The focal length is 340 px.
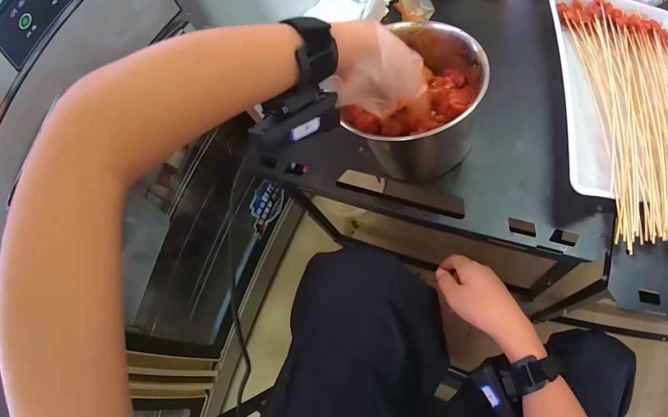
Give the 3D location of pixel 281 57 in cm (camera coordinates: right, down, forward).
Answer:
(-3.6, -9.0, 19.0)

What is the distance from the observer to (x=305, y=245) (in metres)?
0.848

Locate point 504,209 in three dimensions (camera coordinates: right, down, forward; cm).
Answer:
(17.6, 0.3, 31.7)

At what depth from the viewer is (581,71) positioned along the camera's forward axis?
326 millimetres

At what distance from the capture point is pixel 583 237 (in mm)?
275

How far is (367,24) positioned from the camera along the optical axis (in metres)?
0.219

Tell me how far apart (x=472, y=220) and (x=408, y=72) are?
16.8cm

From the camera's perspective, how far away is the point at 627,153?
0.253 m

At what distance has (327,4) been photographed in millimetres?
471

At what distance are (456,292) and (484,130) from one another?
0.196 metres

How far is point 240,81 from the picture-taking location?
18.8cm

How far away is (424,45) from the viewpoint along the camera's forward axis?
0.333m

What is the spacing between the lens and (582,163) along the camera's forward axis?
294 mm

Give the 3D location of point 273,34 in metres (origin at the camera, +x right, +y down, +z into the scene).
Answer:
(-0.043, -0.105, 0.187)
